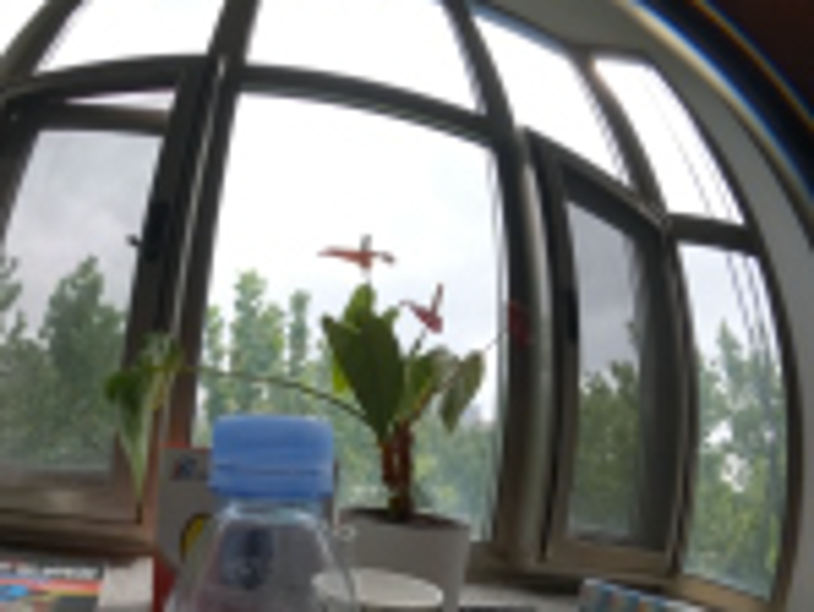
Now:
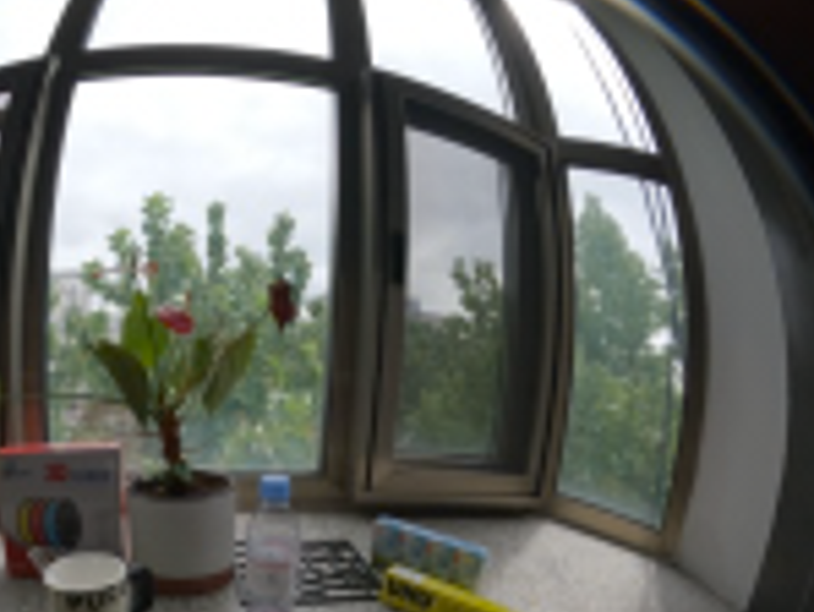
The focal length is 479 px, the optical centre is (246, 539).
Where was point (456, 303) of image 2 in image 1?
[602, 373]
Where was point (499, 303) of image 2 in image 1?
[635, 377]
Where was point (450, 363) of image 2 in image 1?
[599, 433]
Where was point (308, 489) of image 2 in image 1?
[478, 558]
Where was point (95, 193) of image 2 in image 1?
[267, 203]
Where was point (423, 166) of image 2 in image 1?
[572, 232]
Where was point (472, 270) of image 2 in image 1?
[619, 340]
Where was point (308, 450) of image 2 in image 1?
[475, 516]
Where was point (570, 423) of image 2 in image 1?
[695, 501]
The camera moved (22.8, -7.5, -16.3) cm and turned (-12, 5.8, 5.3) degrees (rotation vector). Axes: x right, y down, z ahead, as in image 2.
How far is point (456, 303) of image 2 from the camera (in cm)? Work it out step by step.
In image 1: (602, 373)
Lens distortion: too large to triangulate
Depth ≈ 97.7 cm
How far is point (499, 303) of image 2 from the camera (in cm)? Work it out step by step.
In image 1: (635, 377)
Lens distortion: too large to triangulate
Depth ≈ 98.8 cm
